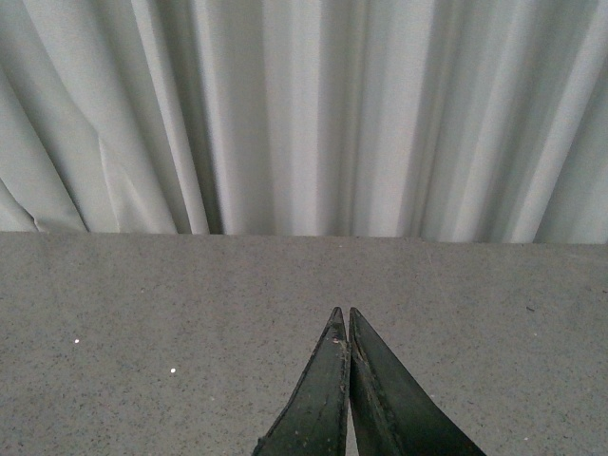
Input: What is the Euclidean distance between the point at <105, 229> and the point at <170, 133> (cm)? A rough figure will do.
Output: The distance is about 23 cm.
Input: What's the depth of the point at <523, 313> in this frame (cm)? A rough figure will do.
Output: 48 cm from the camera.
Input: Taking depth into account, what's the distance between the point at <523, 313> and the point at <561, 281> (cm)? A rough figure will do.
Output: Close to 11 cm.
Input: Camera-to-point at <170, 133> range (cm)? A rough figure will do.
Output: Its depth is about 54 cm.
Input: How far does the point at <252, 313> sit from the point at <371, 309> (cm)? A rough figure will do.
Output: Just about 15 cm.
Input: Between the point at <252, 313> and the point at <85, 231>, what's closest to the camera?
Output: The point at <252, 313>, by the look of it.
